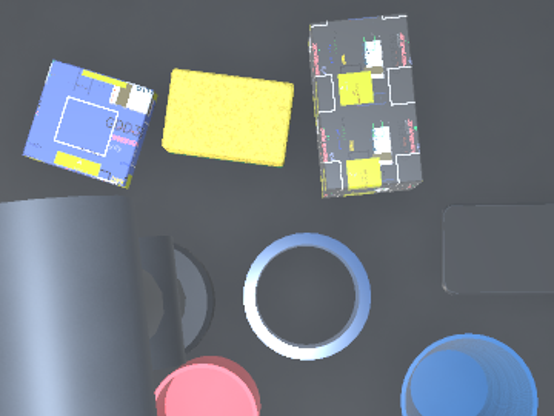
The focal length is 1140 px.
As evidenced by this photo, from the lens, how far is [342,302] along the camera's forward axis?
0.880 metres

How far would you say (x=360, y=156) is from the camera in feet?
2.655

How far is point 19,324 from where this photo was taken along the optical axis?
0.365 m

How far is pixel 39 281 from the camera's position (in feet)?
1.201

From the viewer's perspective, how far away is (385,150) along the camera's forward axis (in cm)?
80.9

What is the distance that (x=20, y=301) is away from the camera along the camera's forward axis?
366 mm

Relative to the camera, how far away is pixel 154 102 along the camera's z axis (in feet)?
2.905

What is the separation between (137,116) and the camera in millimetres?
862
